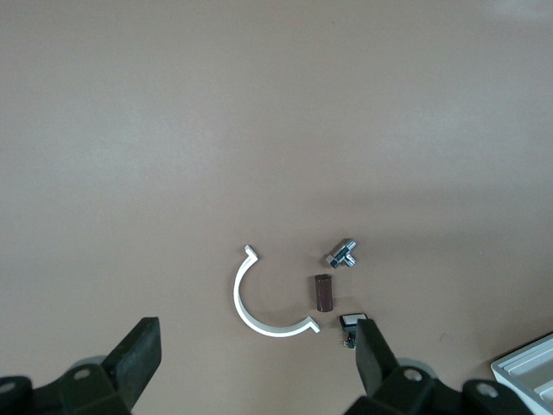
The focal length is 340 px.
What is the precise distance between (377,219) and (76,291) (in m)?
0.548

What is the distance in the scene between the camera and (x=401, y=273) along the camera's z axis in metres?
0.616

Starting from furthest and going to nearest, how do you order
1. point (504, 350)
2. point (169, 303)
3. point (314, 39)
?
point (504, 350) > point (169, 303) > point (314, 39)

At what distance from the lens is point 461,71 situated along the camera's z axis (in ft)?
1.890

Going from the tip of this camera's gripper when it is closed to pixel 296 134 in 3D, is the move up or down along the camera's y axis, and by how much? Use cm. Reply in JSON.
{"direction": "up", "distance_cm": 19.3}

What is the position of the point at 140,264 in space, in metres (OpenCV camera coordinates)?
(-0.243, 0.093, 0.585)

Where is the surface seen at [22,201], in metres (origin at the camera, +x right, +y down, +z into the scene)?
(-0.431, -0.017, 0.558)

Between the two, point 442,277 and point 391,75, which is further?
point 442,277

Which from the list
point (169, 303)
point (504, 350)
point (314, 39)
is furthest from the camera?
point (504, 350)

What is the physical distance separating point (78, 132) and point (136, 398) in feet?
1.766

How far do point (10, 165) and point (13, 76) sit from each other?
14.2 cm

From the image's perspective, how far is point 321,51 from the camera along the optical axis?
557 millimetres

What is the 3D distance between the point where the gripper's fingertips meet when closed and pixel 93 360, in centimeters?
7.1

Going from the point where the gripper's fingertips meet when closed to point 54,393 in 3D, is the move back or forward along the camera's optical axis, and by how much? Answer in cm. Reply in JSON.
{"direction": "back", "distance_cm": 6.0}

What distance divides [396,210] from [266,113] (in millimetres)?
285

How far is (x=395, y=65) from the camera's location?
22.35 inches

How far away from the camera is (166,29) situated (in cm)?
53.8

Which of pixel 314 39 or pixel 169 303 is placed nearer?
pixel 314 39

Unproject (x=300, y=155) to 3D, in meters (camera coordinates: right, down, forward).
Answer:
(0.036, -0.096, 0.578)

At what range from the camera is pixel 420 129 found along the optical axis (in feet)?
1.919

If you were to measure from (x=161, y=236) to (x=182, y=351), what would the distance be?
217 millimetres

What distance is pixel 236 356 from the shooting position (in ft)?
2.025

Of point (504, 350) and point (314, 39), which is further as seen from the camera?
point (504, 350)

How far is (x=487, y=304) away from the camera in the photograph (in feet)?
2.085

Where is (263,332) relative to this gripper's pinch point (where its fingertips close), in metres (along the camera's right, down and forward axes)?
(-0.018, 0.152, 0.428)

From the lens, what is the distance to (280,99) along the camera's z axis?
0.563 metres

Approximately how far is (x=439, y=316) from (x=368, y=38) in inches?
20.39
